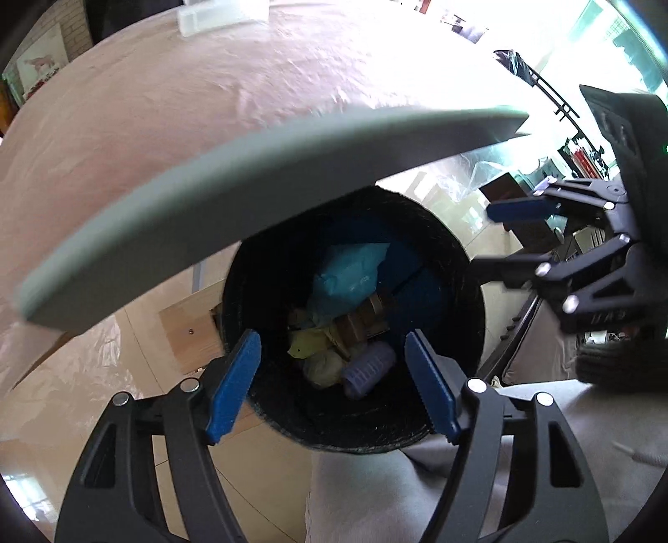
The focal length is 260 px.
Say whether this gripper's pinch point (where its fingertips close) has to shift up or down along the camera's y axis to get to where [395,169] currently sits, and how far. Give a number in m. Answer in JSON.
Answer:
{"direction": "up", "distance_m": 0.076}

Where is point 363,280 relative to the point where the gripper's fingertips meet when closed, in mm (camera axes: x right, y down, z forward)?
(35, -29, 140)

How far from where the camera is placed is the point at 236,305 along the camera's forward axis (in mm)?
194

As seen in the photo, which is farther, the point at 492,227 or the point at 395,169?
the point at 492,227

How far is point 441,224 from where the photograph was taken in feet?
0.731

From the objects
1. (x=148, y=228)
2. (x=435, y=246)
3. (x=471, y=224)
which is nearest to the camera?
(x=148, y=228)

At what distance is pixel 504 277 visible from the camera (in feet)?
0.402

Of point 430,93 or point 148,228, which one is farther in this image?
point 430,93

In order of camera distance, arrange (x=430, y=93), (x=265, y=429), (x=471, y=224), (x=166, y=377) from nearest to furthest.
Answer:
(x=430, y=93)
(x=166, y=377)
(x=265, y=429)
(x=471, y=224)

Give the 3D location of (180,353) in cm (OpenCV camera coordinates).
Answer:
(-25.2, 13.4, 36.3)

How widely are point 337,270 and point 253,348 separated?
0.166 metres

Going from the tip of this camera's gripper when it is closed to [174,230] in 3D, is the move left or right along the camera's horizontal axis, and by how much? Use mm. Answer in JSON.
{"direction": "left", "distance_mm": 40}

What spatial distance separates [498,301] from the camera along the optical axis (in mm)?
923

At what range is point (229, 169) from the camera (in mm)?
54

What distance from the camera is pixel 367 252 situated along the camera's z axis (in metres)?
0.279

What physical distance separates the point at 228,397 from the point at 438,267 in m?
0.234

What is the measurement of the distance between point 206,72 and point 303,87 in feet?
0.194

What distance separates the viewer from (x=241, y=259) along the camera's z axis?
0.195 metres

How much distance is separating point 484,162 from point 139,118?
1.387 ft

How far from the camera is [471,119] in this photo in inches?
3.38

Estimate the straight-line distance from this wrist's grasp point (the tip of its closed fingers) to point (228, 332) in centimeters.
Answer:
9.2

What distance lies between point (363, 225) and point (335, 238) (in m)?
0.034

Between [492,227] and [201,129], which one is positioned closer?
[201,129]

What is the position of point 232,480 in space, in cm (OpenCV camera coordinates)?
(-32.8, 69.6, 60.7)

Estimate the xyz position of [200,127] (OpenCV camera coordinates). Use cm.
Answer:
(-5.2, -5.9, 8.1)

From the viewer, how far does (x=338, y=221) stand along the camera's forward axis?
10.23 inches

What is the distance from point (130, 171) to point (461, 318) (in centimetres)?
27.0
